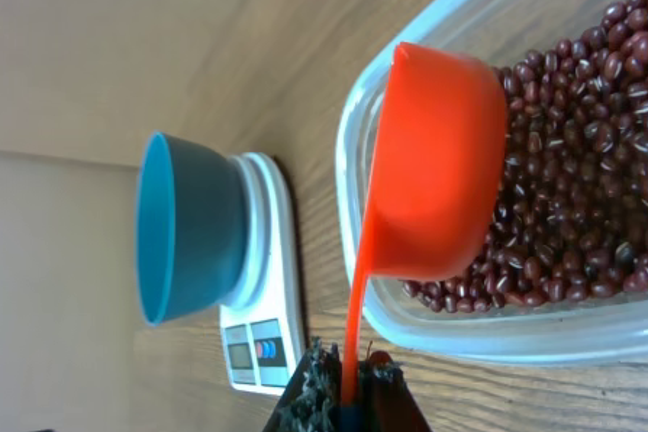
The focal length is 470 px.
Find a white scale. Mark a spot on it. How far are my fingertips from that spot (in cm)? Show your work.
Where the fingertips would meet: pixel (360, 375), depth ≈ 9.5 cm
White scale: pixel (260, 308), depth ≈ 40.6 cm
Forward = object depth - fingertip depth = 40.6 - 9.5 = 31.1 cm
Right of the fingertips ≈ -8.7 cm
Down from the fingertips ≈ 5.6 cm
Straight-line distance = √(forward² + right² + down²) = √(31.1² + (-8.7)² + 5.6²) = 32.8 cm
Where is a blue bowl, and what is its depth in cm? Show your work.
Position in the image: (189, 194)
Edges: (192, 142), (192, 312)
Apparent size = 312 - 142 = 170 px
Real size ≈ 13.8 cm
Distance = focal length × real size / apparent size = 470 × 13.8 / 170 = 38.2 cm
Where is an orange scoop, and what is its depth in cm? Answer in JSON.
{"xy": [438, 160], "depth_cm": 10.5}
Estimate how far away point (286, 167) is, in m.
0.432
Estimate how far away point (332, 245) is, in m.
0.357
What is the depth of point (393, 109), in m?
0.107
